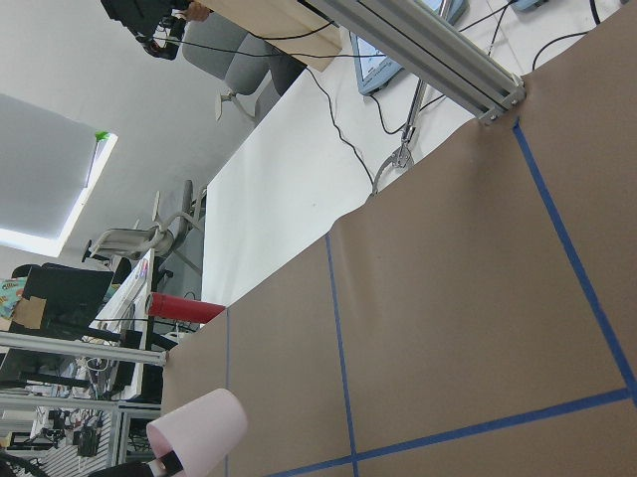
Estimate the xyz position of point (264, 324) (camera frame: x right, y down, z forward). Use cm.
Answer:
(-12.0, 18.9, 99.4)

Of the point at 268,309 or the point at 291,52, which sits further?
the point at 291,52

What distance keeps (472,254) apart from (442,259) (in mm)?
48

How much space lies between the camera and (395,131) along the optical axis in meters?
0.970

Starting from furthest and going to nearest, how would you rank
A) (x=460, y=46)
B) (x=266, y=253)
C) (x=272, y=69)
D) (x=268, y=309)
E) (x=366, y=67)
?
(x=272, y=69) → (x=266, y=253) → (x=366, y=67) → (x=268, y=309) → (x=460, y=46)

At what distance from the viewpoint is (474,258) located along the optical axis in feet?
1.989

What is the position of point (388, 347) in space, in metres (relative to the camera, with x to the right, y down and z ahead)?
(0.103, 0.165, 0.688)

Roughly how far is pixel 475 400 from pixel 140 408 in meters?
1.688

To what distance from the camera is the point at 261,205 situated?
1.392 meters

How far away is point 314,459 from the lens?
754 mm

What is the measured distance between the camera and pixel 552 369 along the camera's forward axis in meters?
0.491

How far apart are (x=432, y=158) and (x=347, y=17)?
0.296 m

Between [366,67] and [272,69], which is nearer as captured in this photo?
[366,67]

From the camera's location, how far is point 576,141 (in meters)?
0.535

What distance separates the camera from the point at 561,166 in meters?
0.542

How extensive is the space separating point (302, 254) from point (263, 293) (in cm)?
15.5

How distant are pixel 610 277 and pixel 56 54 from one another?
9.794 feet

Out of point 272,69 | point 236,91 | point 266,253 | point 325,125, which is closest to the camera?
point 325,125

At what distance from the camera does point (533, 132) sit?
22.94 inches

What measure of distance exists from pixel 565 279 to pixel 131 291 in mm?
2137

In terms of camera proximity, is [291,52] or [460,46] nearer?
[460,46]

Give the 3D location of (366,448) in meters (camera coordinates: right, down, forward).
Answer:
(0.069, 0.309, 0.671)

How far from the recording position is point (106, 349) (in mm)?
1289
